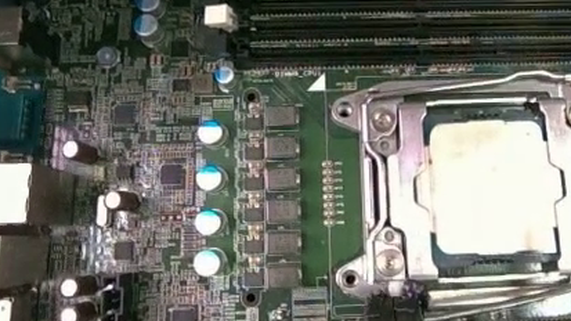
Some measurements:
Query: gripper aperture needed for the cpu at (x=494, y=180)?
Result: 5.0 centimeters
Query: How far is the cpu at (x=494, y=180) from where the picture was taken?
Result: 18.3 centimeters
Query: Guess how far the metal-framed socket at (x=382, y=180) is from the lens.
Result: 18.4 centimeters
